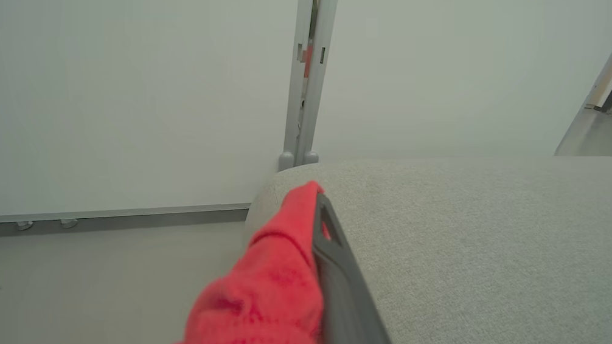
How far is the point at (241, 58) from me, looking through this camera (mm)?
roughly 591 mm
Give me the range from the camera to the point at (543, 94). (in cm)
roughly 83.6 cm
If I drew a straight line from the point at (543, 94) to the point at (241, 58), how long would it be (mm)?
roughly 837 mm
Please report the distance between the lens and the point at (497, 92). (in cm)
roughly 79.2 cm
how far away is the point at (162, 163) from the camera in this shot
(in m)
roughly 0.652 m
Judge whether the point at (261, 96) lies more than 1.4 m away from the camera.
no
